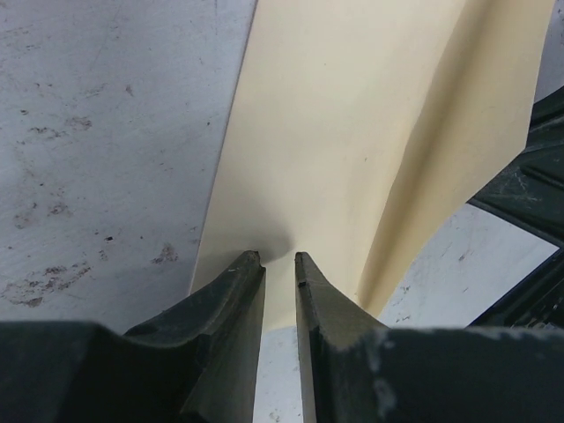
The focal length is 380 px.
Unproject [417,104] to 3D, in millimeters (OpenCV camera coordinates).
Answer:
(60, -47, 168)

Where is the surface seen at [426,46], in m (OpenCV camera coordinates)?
(0.059, -0.068, 0.155)

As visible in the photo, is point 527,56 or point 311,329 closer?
point 311,329

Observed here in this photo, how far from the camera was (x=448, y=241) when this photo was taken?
0.780ft

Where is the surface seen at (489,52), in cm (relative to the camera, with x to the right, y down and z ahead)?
(9.5, -7.3, 17.2)

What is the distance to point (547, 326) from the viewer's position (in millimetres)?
419

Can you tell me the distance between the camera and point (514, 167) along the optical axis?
0.162 m

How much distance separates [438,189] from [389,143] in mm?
35

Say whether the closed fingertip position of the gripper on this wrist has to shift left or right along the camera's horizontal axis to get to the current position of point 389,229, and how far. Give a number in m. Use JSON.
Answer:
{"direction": "right", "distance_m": 0.057}

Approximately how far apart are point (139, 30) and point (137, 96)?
1.7 centimetres

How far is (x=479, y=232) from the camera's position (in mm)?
257

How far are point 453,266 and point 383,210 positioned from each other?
0.347 ft

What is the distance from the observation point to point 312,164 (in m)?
0.149

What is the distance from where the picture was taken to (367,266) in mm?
199

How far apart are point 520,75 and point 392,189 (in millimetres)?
75

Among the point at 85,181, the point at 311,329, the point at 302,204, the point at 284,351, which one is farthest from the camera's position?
the point at 284,351

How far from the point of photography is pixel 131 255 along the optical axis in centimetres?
12.4

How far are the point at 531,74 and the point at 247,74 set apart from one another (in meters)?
0.133

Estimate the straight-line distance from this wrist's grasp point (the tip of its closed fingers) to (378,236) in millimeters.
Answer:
67

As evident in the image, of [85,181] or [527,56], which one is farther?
[527,56]

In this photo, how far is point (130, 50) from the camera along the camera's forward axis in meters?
0.099

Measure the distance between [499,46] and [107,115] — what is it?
16.8 centimetres

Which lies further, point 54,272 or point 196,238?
point 196,238

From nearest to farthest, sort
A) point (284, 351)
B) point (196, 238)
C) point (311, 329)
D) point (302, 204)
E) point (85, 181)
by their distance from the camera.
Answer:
point (311, 329)
point (85, 181)
point (196, 238)
point (302, 204)
point (284, 351)

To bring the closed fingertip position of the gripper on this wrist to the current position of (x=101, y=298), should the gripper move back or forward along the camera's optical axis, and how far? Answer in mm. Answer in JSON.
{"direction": "back", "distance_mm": 24}

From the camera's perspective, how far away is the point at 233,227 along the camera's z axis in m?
0.141

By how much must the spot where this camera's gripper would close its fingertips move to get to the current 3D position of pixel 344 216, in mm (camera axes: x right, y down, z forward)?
(31, -17, 23)
